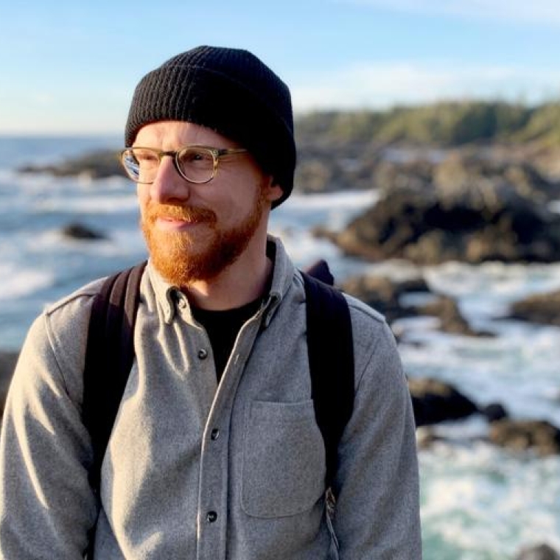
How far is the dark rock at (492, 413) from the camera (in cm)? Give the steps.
Opposite edges: (485, 418), (504, 406)
Actual size ≈ 25.6 cm
Size in the image = √((504 − 485)² + (418 − 406)²) = 22 px
Focal length ≈ 790 px
Distance from the camera = focal length × actual size / size in the image = 790 × 25.6 / 22 = 919.3 cm
